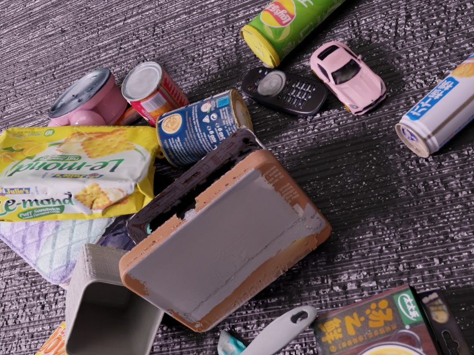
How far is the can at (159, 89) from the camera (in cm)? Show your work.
Edge pixels: (134, 67), (170, 111)
True size ≈ 8.0 cm
Size in pixels = sqrt((170 - 134)^2 + (111 - 67)^2) = 57 px
Focal length ≈ 500 px
Distance from the camera = focal length * true size / size in pixels = 500 * 8.0 / 57 = 70.2 cm
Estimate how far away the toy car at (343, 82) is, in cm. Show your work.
Edge pixels: (321, 45), (375, 107)
True size ≈ 10.3 cm
Size in pixels = sqrt((375 - 321)^2 + (107 - 45)^2) = 82 px
Distance from the camera = focal length * true size / size in pixels = 500 * 10.3 / 82 = 62.8 cm
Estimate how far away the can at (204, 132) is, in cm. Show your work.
Edge pixels: (159, 145), (249, 112)
True size ≈ 12.6 cm
Size in pixels = sqrt((249 - 159)^2 + (145 - 112)^2) = 96 px
Distance from the camera = focal length * true size / size in pixels = 500 * 12.6 / 96 = 65.6 cm
